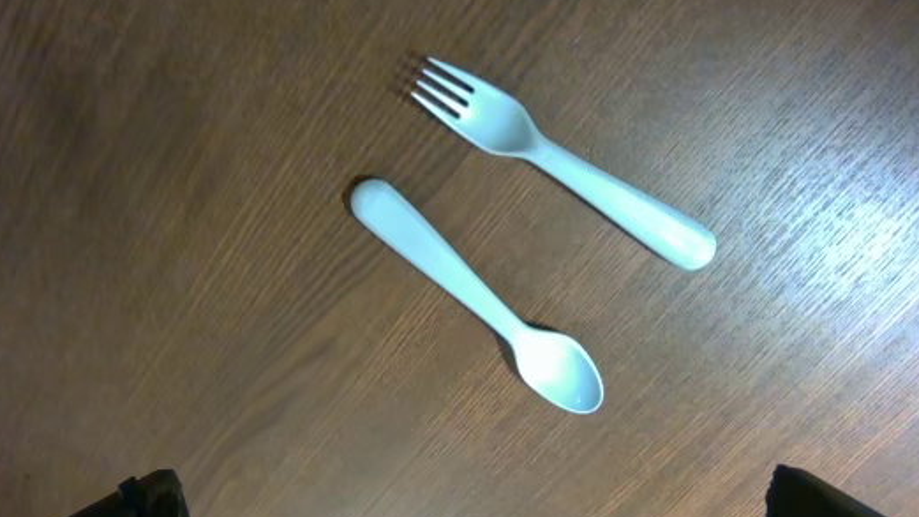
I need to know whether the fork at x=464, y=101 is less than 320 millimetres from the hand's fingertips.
Yes
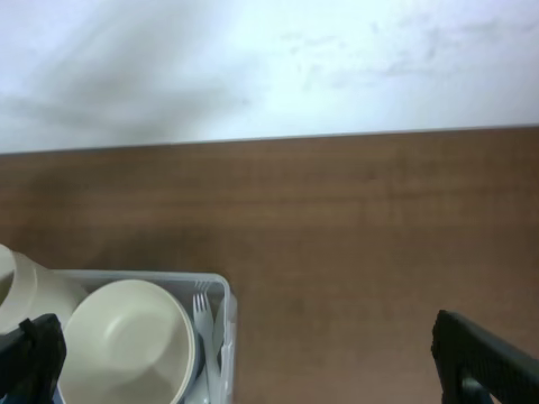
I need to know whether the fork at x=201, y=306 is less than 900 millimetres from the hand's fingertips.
Yes
